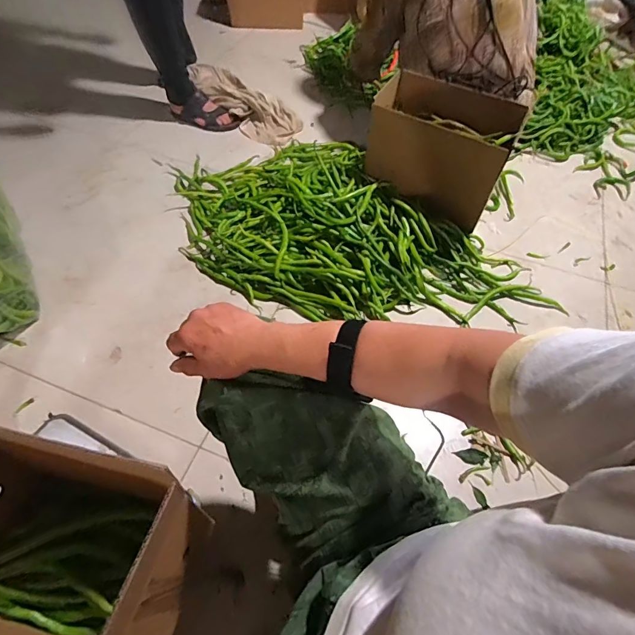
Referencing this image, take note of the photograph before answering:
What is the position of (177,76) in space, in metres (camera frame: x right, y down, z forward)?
(-0.474, -0.817, 1.361)

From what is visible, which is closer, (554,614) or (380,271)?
(554,614)

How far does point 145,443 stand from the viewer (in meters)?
0.829

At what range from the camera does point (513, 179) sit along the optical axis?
1280 mm

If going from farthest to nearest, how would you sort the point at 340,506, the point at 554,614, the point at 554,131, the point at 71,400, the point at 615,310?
the point at 554,131
the point at 615,310
the point at 71,400
the point at 340,506
the point at 554,614

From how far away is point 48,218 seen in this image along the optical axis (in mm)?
1180

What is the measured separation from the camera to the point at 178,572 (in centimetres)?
53.3

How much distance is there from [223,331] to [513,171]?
124.3 centimetres

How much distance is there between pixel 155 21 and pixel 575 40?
1.545m

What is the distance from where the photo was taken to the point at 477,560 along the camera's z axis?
0.207 metres

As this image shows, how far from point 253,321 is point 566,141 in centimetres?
144.6

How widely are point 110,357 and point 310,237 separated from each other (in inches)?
21.96

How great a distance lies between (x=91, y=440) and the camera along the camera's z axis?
0.750m

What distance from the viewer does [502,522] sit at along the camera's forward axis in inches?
8.60

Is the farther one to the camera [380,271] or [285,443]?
[380,271]

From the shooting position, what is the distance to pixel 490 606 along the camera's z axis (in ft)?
0.618

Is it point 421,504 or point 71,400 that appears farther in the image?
point 71,400

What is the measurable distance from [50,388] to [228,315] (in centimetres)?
69.7

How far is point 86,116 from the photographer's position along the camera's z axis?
1.500 metres

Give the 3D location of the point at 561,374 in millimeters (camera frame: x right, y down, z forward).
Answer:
(143, 33, 236)

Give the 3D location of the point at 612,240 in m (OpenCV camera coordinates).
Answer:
(0.871, -0.228, 1.177)

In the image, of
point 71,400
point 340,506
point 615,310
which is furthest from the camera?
point 615,310

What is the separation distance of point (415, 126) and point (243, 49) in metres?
1.256
